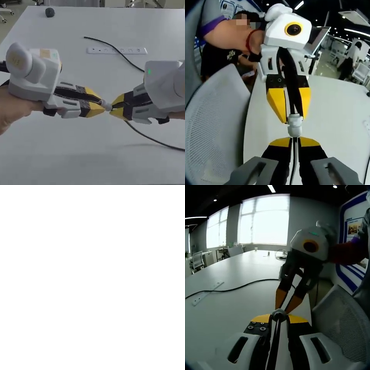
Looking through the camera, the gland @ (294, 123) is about 10.5 centimetres away.
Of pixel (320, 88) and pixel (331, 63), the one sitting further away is pixel (331, 63).
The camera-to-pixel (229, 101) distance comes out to 27.4 centimetres.
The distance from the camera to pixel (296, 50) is 15.6 centimetres.
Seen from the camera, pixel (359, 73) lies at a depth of 168.5 centimetres.
